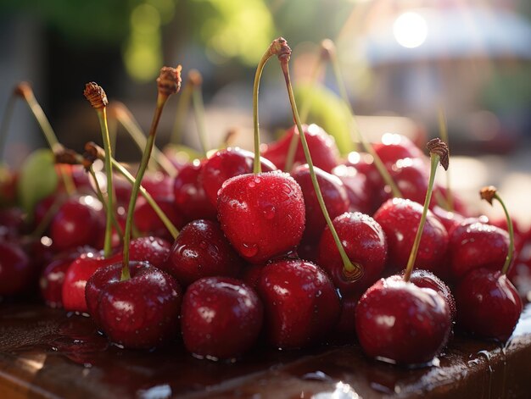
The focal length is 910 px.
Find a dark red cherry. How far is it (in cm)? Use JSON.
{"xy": [402, 322], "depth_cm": 21.0}
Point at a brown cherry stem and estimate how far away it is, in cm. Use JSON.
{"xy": [349, 266], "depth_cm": 22.8}
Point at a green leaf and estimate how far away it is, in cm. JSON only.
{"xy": [36, 179], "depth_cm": 34.3}
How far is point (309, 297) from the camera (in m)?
0.220
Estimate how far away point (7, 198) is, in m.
0.358
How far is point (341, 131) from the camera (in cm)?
38.8
